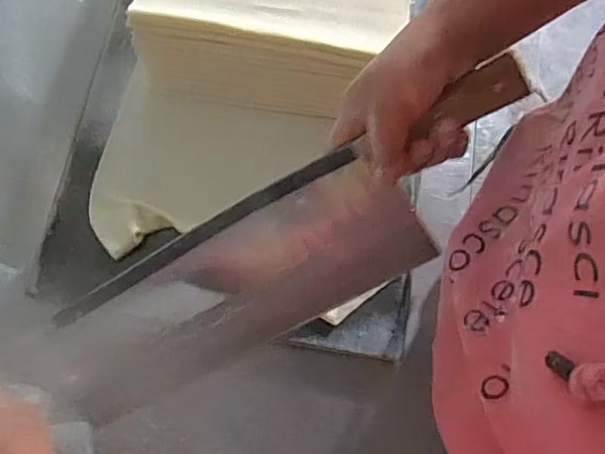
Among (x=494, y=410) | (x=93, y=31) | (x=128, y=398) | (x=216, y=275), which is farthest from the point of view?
(x=93, y=31)

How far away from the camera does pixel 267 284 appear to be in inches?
17.34

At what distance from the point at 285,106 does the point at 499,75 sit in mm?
273

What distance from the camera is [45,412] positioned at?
0.52 m

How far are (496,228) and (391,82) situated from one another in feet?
0.39

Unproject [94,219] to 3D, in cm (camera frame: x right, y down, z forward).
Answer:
(-20.7, -0.8, 56.9)

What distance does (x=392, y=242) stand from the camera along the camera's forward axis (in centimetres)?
42.7

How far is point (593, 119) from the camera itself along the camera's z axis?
27.0 centimetres

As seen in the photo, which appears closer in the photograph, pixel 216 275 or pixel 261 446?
pixel 216 275

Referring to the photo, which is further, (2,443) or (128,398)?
(128,398)

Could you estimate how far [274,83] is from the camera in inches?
22.37

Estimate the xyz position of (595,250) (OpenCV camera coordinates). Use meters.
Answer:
(0.120, 0.010, 0.229)

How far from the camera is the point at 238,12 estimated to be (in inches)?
21.09

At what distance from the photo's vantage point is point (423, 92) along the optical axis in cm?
35.7

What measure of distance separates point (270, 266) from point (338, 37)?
0.755 feet

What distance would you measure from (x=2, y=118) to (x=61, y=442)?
35.5cm

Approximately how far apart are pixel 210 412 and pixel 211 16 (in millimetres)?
365

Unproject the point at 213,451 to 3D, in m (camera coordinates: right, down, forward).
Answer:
(-0.081, 0.203, 0.516)

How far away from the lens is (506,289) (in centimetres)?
33.9

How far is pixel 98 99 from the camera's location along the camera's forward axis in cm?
62.2

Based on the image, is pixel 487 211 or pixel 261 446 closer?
pixel 487 211

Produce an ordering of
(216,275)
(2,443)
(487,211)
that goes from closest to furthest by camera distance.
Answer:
(2,443)
(487,211)
(216,275)

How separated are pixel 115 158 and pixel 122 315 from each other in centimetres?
18.8
